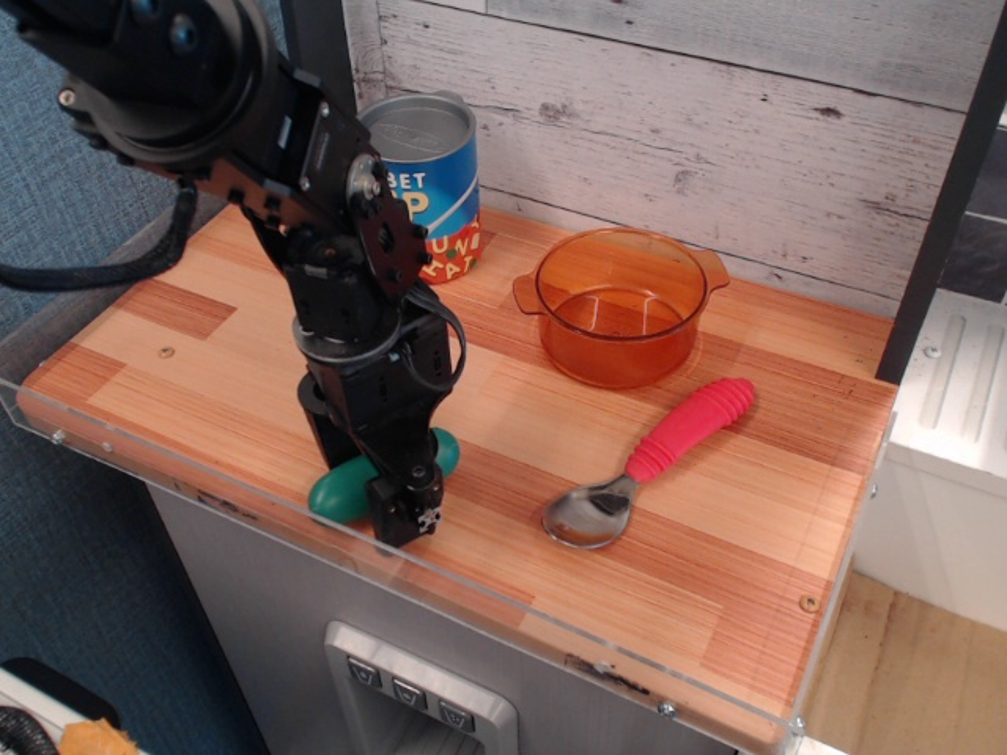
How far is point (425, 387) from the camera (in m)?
0.380
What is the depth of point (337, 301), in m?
0.330
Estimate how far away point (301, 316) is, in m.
0.344
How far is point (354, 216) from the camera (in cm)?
29.8
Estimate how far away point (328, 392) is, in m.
0.380
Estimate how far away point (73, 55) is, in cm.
20.7
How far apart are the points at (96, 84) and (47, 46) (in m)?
0.017
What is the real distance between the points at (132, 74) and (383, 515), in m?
0.208
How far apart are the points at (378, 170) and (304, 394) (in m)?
0.138
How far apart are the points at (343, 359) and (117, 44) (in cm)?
16.0
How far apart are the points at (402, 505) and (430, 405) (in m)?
0.041
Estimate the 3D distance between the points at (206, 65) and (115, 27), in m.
0.031
